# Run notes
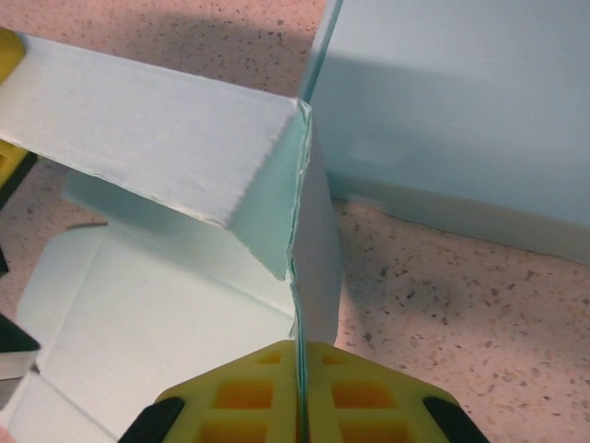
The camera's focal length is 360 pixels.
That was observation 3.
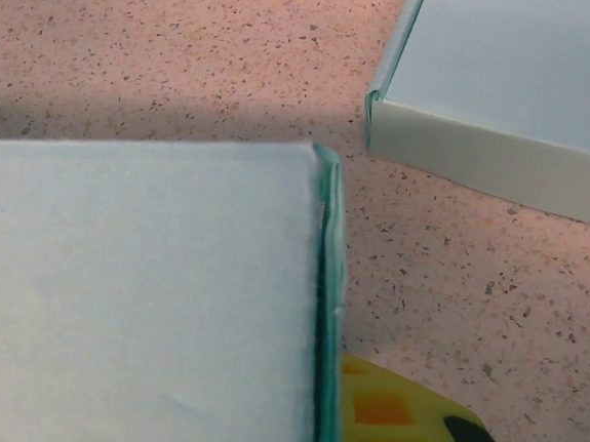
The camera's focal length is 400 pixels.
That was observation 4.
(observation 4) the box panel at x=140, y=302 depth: 5.7 centimetres
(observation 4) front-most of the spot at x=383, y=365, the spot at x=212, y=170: the spot at x=212, y=170
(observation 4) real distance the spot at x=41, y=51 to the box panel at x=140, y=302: 26.0 centimetres
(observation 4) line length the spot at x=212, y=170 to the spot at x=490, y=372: 13.8 centimetres
